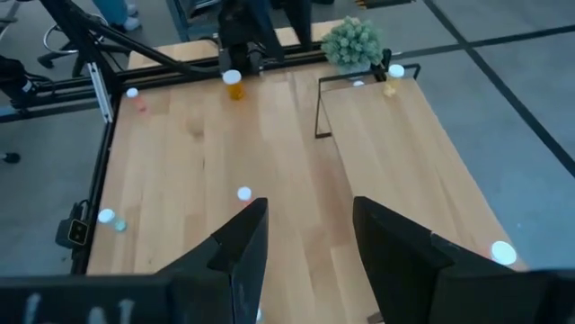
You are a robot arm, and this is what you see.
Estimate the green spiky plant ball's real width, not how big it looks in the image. Edge to edge, the green spiky plant ball spans 12.9 centimetres.
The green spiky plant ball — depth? The range from the camera to the green spiky plant ball is 70.7 centimetres.
